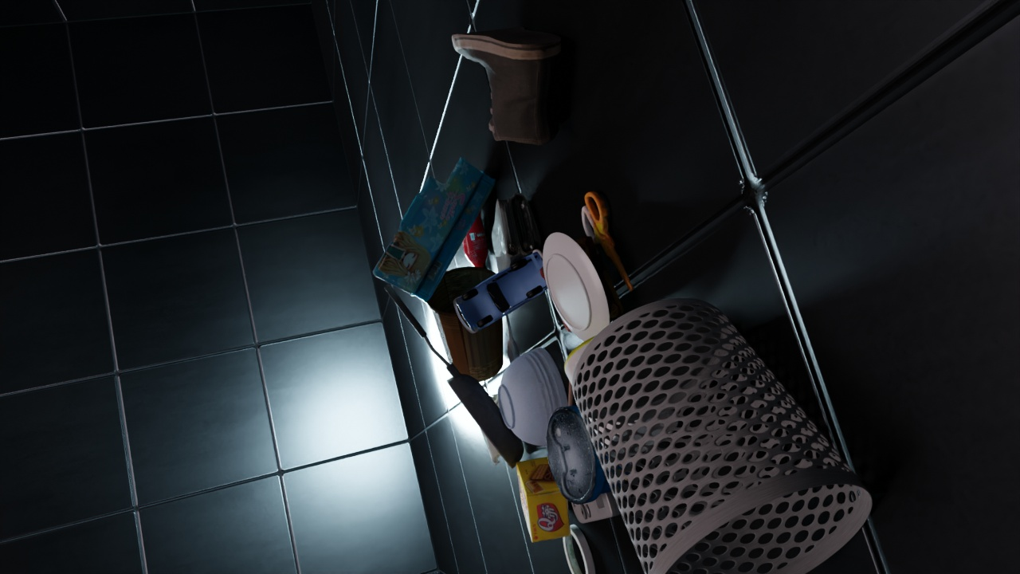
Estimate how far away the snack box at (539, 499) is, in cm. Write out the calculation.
Edges: (537, 458), (551, 539)
Actual span parallel to the image plane ≈ 12.6 cm
Span in pixels = √((551 - 537)² + (539 - 458)²) = 82 px
Focal length ≈ 730 px
Distance = focal length · actual span / span in pixels = 730 · 12.6 / 82 = 112.2 cm
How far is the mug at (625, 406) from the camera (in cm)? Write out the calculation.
Edges: (632, 320), (632, 472)
Actual span parallel to the image plane ≈ 15.7 cm
Span in pixels = 472 - 320 = 152 px
Distance = focal length · actual span / span in pixels = 730 · 15.7 / 152 = 75.4 cm
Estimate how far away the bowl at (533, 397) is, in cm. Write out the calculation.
Edges: (540, 347), (540, 447)
Actual span parallel to the image plane ≈ 15.0 cm
Span in pixels = 447 - 347 = 100 px
Distance = focal length · actual span / span in pixels = 730 · 15.0 / 100 = 109.5 cm
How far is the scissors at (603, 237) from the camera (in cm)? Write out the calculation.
Edges: (596, 192), (629, 290)
Actual span parallel to the image plane ≈ 11.3 cm
Span in pixels = √((629 - 596)² + (290 - 192)²) = 103 px
Distance = focal length · actual span / span in pixels = 730 · 11.3 / 103 = 80.1 cm
